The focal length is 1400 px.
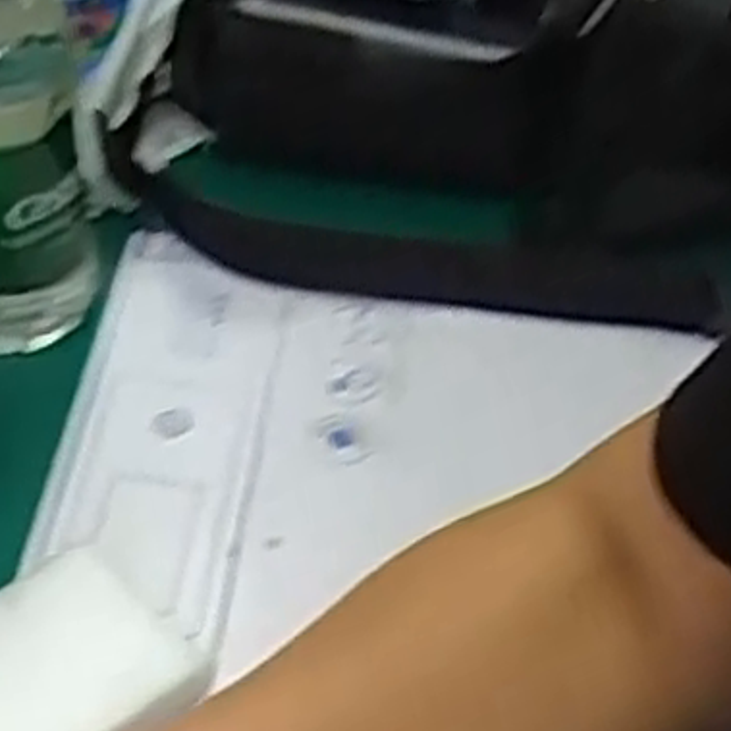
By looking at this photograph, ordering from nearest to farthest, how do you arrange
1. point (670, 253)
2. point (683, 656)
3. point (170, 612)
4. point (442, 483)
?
point (683, 656) < point (170, 612) < point (442, 483) < point (670, 253)

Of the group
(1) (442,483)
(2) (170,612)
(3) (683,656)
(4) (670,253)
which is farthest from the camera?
(4) (670,253)

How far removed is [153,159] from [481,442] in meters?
0.204

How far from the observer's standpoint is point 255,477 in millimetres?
484

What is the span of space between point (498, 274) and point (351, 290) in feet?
0.189

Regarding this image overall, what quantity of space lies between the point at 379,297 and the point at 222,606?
15.2 cm

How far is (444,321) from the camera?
54.3 cm

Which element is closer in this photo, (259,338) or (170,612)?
(170,612)

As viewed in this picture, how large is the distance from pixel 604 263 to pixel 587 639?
0.708 ft

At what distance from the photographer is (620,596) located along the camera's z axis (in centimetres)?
37.7

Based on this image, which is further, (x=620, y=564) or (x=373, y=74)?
(x=373, y=74)

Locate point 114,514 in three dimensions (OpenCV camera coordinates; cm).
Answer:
(-8.2, 4.9, 45.4)

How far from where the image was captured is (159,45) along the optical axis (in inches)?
23.66

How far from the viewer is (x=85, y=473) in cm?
46.6

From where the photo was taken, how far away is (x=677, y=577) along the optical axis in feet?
1.233

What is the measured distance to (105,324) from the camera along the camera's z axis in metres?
0.524

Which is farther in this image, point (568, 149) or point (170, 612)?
point (568, 149)

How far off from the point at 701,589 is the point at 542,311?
0.189m

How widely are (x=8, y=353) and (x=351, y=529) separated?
147 mm

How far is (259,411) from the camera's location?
0.503m

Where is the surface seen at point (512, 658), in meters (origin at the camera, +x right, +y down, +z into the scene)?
(0.038, 0.077, 0.370)

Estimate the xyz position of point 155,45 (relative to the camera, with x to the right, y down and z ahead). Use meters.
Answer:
(-0.090, -0.137, 0.600)

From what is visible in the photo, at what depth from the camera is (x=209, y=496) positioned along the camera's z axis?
475mm
